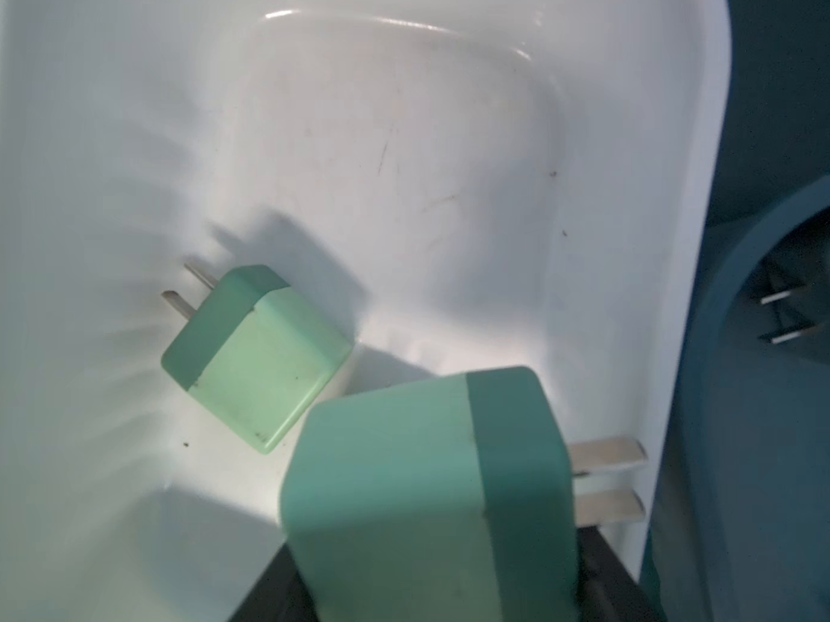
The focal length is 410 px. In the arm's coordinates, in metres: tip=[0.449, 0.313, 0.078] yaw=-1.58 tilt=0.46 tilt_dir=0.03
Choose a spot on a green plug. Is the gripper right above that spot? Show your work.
Green plug: at (415, 508)
Spot straight below the gripper: (450, 524)
Error right in the image ≈ -0.006 m
Error up in the image ≈ 0.018 m
Image right, in the arm's axes = (cos(yaw), sin(yaw)) = (cos(-1.58), sin(-1.58)) = (-0.009, -1.000)
Image up, in the arm's axes = (-sin(yaw), cos(yaw)) = (1.000, -0.009)
Move = error right × image right + error up × image up = -0.006 × (-0.009, -1.000) + 0.018 × (1.000, -0.009) = (0.018, 0.006) m
New position = tip + move = (0.449, 0.313) + (0.018, 0.006) = (0.467, 0.319) m
Distance to move = √(0.018² + 0.006²) = 0.019 m
Lined up (within 0.02 m)? 0.019 < 0.02, so yes
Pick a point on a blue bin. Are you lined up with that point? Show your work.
Blue bin: at (791, 508)
Spot straight below the gripper: (450, 524)
Error right in the image ≈ 0.132 m
Error up in the image ≈ -0.026 m, after correcting for the viewing angle (in raw pixels, the point is above the landing spot)
Image right, in the arm's axes = (cos(yaw), sin(yaw)) = (cos(-1.58), sin(-1.58)) = (-0.009, -1.000)
Image up, in the arm's axes = (-sin(yaw), cos(yaw)) = (1.000, -0.009)
Move = error right × image right + error up × image up = 0.132 × (-0.009, -1.000) + (-0.026) × (1.000, -0.009) = (-0.027, -0.132) m
New position = tip + move = (0.449, 0.313) + (-0.027, -0.132) = (0.422, 0.181) m
Distance to move = √((-0.027)² + (-0.132)²) = 0.135 m
Lined up (within 0.02 m)? 0.135 ≥ 0.02, so no
